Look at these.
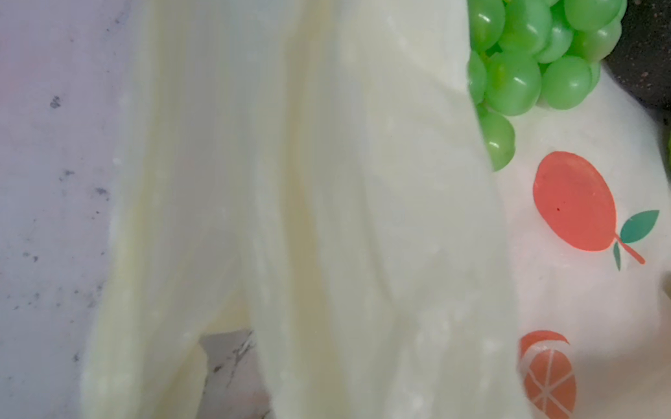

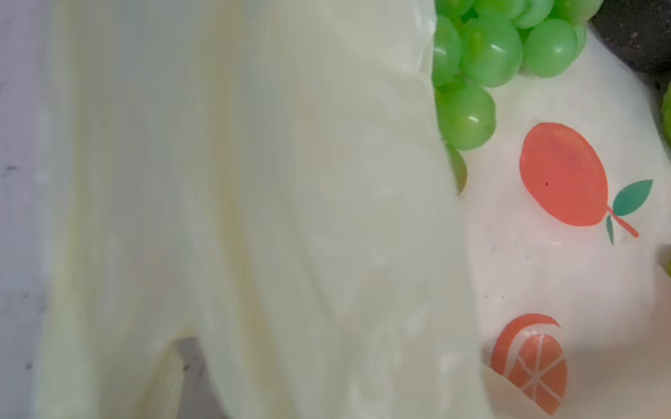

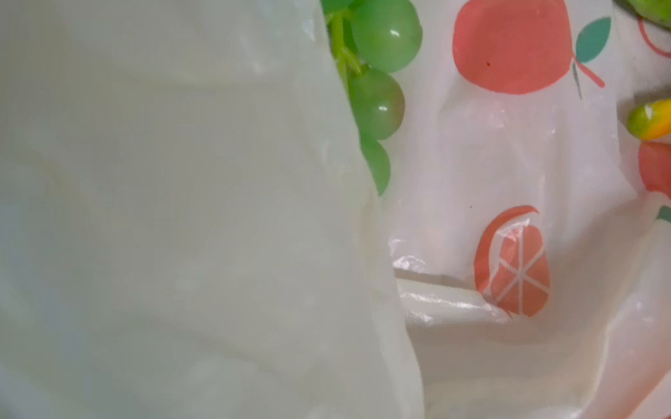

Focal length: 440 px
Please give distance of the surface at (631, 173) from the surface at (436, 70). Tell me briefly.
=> Just about 7.2 centimetres.
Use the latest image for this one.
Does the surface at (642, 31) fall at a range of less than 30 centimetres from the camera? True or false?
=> True.
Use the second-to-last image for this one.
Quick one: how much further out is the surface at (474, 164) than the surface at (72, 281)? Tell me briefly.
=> Estimated 2.7 centimetres.
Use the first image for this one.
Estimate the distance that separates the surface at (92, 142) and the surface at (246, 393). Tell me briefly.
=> ~8.0 centimetres
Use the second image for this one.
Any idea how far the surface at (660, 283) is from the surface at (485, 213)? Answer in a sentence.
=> They're about 7.5 centimetres apart.
